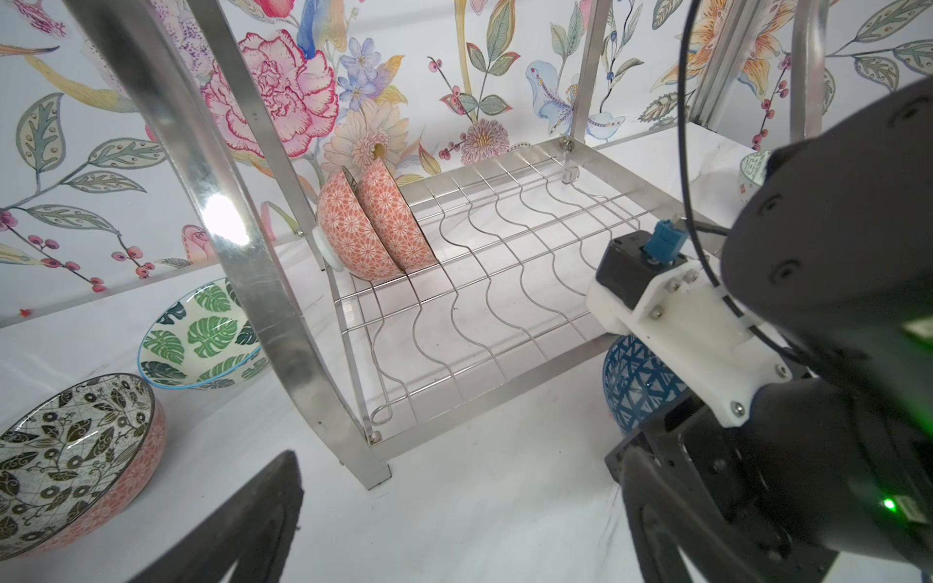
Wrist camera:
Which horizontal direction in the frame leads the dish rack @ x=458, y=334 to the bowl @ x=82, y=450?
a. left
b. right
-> a
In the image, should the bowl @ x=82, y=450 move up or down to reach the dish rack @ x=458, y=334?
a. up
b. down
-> a
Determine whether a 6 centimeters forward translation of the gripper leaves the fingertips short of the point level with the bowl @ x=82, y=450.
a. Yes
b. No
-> a
